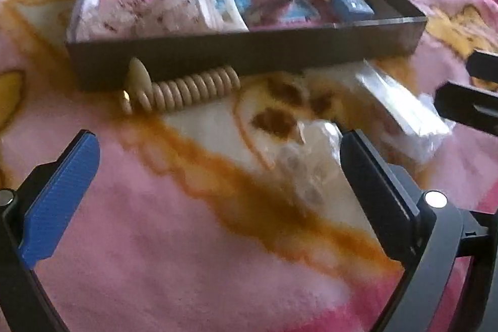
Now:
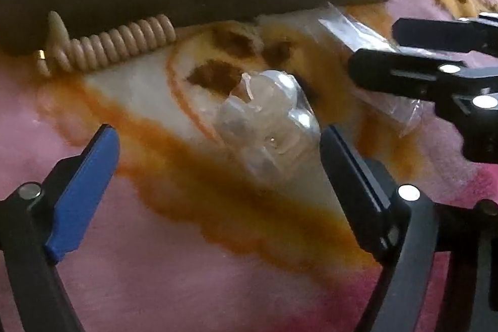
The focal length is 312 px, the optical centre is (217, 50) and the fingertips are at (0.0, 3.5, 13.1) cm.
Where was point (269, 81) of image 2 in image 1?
[318, 129]
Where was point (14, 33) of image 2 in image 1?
[96, 73]
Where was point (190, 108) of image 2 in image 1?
[254, 147]
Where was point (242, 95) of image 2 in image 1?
[297, 139]
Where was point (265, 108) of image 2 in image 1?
[314, 150]
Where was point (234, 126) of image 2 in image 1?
[291, 163]
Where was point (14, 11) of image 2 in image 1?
[98, 55]
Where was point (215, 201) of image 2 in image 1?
[272, 220]
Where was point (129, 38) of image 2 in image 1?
[202, 85]
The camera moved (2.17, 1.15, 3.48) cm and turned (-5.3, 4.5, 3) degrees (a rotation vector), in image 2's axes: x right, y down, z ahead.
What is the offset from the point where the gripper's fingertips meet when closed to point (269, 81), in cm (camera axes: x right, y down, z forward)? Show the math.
Match in image 1: (318, 129)
Lens distortion: too large to triangulate
Depth by eye ≈ 11.2 cm
Right of the camera = (x − centre x) × depth ÷ focal length = (269 − 217) × 11.2 ÷ 312 = 1.9 cm
Down from the camera = (y − centre y) × depth ÷ focal length = (81 − 50) × 11.2 ÷ 312 = 1.1 cm
Offset = (right, down, depth) − fingertips = (1.9, 1.1, 11.2) − (0.0, 3.5, 13.1) = (1.9, -2.4, -1.9) cm
Is that point where the fingertips would close? no
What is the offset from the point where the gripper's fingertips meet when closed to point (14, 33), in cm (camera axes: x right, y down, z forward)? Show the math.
Match in image 1: (96, 73)
Lens distortion: too large to triangulate
Depth by eye ≈ 15.0 cm
Right of the camera ≈ -11.6 cm
Down from the camera ≈ -1.0 cm
Offset = (right, down, depth) − fingertips = (-11.6, -1.0, 15.0) − (0.0, 3.5, 13.1) = (-11.6, -4.5, 1.9) cm
Is that point where the fingertips would close? no
